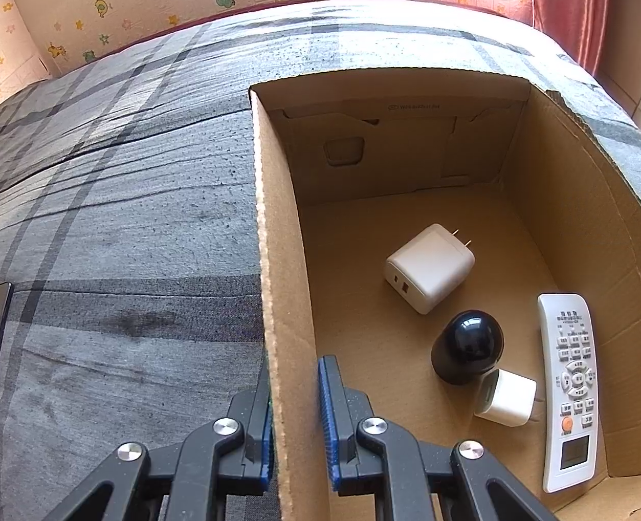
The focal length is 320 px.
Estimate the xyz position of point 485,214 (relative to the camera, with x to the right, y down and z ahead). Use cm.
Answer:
(14.2, -4.2, 24.4)

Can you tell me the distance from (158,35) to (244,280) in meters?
1.301

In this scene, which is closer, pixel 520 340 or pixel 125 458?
pixel 125 458

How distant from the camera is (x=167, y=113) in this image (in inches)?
15.91

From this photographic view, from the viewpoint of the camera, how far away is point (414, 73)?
0.575ft

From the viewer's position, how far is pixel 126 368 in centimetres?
19.5

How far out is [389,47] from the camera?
1.490 ft

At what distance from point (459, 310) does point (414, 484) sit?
0.537 ft

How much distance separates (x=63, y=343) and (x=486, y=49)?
79.9 centimetres

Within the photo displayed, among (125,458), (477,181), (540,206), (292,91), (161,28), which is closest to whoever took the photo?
(125,458)

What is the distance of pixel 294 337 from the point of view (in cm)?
10.2

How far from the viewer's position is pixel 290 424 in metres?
0.076

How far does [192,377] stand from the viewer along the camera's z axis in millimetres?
189

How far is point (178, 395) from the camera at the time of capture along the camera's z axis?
183mm

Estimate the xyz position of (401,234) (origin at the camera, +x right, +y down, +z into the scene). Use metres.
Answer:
(0.062, -0.020, 0.237)

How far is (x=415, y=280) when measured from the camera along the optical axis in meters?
0.185

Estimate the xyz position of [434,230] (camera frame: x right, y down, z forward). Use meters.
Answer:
(0.077, -0.021, 0.204)

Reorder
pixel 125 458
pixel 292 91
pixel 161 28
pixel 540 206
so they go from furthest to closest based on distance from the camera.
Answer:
pixel 161 28, pixel 540 206, pixel 292 91, pixel 125 458

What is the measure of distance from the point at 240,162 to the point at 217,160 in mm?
29

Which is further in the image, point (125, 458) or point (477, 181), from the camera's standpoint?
point (477, 181)

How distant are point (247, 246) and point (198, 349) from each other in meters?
0.089

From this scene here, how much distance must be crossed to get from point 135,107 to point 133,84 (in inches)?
5.01

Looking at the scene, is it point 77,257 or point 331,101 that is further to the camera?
point 77,257
